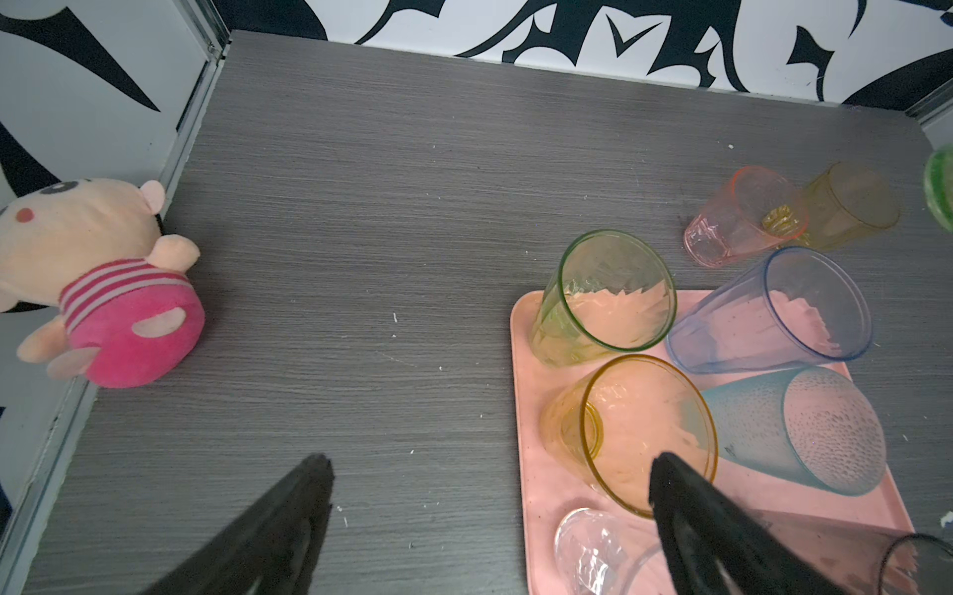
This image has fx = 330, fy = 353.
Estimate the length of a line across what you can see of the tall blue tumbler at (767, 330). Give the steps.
True size ≈ 7.9 cm
Opposite edges: (759, 263), (773, 368)
Apparent size = sqrt((773 - 759)^2 + (368 - 263)^2) = 106 px
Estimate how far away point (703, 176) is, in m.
0.475
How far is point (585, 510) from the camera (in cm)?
29.3
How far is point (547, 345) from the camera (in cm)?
28.7
